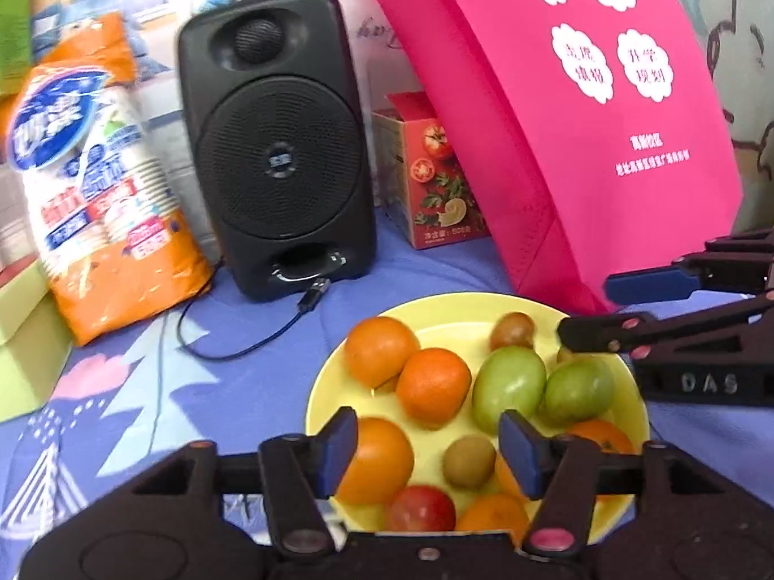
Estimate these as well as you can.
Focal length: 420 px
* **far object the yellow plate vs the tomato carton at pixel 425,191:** The tomato carton
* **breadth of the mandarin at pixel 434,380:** 3.5 centimeters
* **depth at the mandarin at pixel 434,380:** 20.4 centimeters
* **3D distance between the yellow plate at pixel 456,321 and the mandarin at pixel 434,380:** 8.4 centimeters
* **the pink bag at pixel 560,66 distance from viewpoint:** 25.8 centimeters
